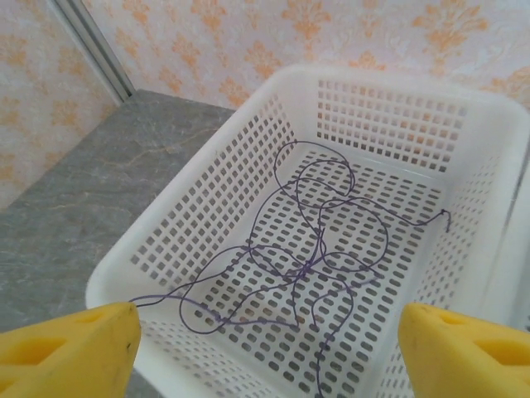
How far left/right must the TCP travel to sit in line with the white basket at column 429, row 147? -> Roughly 177 millimetres right for the white basket.
By how much should the gripper move forward to bring its tips level with the white basket? -> About 275 millimetres along the axis.
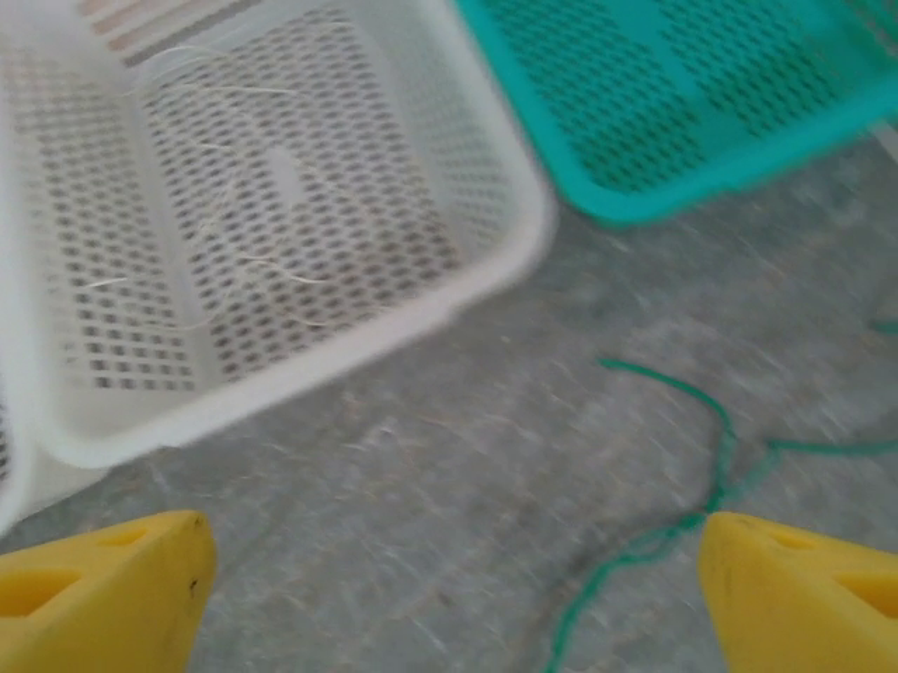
How far left/right must the TCP travel to sit in line with the white basket at column 226, row 244? -> Roughly 158 millimetres left for the white basket at column 226, row 244.
By how much should the gripper move forward to bring its tips level with the teal basket at column 655, row 105? -> About 315 millimetres along the axis.
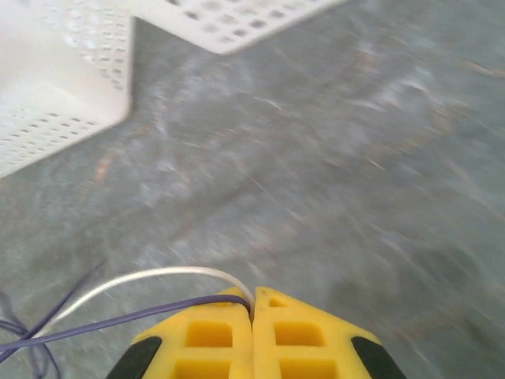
How far left/right must the TCP travel to sit in line with the white basket at column 65, row 65? -> Roughly 103 millimetres left for the white basket at column 65, row 65.
By how much should the gripper move forward to bring its tips level with the white basket at column 65, row 65? -> About 109 millimetres along the axis.
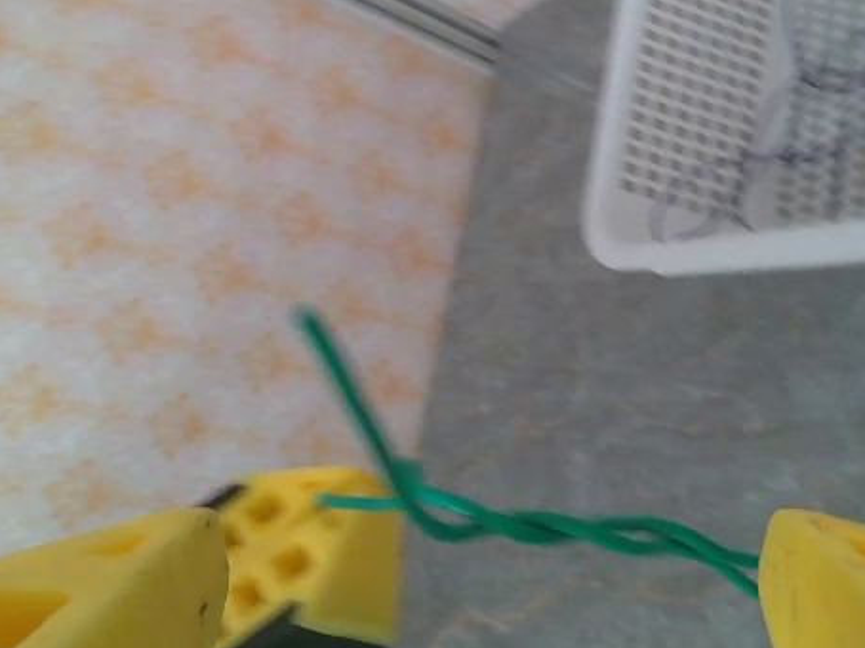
How far left/right must the TCP travel to sit in line with the white basket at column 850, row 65? -> Roughly 199 millimetres right for the white basket.
By how much should the gripper move forward to bring its tips level with the white basket? -> About 350 millimetres along the axis.
